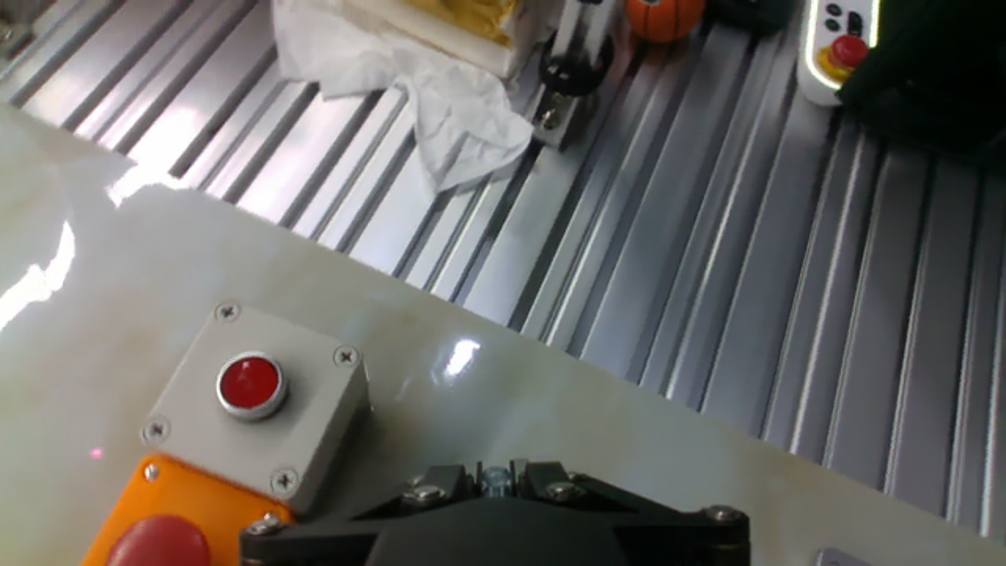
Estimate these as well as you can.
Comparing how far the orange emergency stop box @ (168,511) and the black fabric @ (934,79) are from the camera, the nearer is the orange emergency stop box.
